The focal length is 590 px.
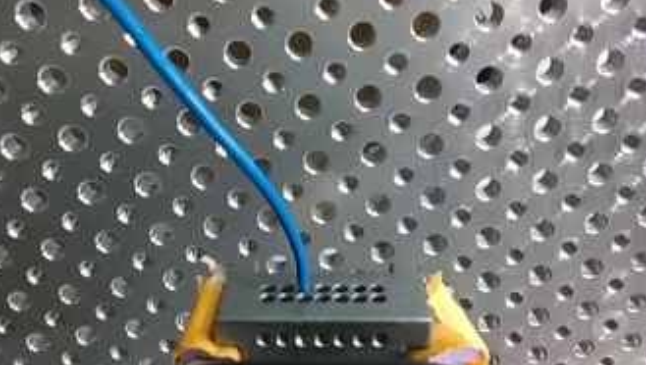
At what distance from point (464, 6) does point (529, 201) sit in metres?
0.075

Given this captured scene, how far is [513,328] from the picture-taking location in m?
0.243

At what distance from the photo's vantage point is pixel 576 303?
239mm

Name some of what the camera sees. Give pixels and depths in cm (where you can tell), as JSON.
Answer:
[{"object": "dark grey connector", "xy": [324, 309], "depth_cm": 11.3}, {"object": "blue cable", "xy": [216, 130]}]

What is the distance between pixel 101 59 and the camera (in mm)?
190

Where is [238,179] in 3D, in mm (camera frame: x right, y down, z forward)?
(-30, -1, 209)

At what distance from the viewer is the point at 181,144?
20.2 centimetres

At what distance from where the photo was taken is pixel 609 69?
0.204m

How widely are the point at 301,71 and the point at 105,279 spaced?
4.28 inches

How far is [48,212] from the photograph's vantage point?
210 millimetres

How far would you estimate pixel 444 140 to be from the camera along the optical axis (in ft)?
0.681

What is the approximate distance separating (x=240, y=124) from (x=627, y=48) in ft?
0.425

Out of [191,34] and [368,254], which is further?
[368,254]

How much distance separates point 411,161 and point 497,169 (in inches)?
1.24

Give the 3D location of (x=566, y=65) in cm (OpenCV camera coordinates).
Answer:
(8.0, -3.8, 20.0)

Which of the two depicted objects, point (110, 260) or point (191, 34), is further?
point (110, 260)

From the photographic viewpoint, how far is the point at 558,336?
0.811ft
